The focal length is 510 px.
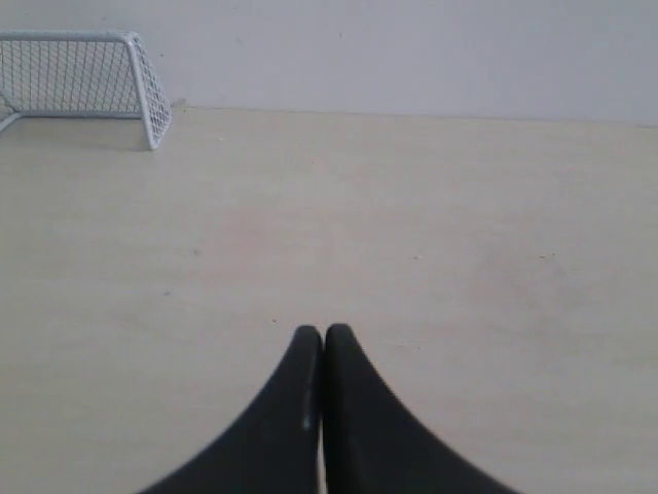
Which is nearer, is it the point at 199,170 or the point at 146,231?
the point at 146,231

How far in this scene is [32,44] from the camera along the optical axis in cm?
59.5

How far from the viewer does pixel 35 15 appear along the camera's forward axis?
62.3 centimetres

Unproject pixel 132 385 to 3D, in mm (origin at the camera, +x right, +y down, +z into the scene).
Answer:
(-124, 100, 323)

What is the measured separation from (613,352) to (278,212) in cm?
29.4

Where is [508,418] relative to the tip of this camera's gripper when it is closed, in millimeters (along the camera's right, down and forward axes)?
(109, 83, 187)

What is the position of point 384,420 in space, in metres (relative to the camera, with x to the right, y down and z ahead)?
(0.009, 0.029, 0.078)

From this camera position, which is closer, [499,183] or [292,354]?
[292,354]

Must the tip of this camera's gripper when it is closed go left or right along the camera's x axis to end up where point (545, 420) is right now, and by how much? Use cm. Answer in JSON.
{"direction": "right", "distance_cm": 13.1}

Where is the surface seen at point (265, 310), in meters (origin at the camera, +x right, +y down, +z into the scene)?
(-0.046, 0.062, 0.378)

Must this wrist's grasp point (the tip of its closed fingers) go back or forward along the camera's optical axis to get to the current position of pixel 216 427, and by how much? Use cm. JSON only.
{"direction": "forward", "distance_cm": 18.0}

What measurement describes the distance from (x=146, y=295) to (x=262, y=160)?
230 millimetres

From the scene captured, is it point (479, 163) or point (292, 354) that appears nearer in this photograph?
point (292, 354)

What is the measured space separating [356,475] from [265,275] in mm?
351

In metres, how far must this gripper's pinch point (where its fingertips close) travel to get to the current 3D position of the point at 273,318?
0.256

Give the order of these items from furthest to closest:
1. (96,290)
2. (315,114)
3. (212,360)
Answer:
(315,114)
(96,290)
(212,360)

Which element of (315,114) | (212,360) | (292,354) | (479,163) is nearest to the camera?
(292,354)

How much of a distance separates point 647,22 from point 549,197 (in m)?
0.251

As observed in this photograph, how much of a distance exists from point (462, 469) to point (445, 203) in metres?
0.451

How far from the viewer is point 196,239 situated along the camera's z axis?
447 mm

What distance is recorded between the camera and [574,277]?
41.3 cm

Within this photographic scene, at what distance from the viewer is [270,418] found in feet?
0.255

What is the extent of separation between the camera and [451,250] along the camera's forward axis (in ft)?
1.444

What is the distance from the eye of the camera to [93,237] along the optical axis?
447 mm

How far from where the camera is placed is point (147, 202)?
49.5 centimetres

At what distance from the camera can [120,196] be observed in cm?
50.3

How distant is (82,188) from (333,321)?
0.307m
